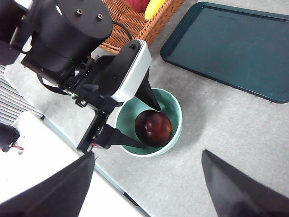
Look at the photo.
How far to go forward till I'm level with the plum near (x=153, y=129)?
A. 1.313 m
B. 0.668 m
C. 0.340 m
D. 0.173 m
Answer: D
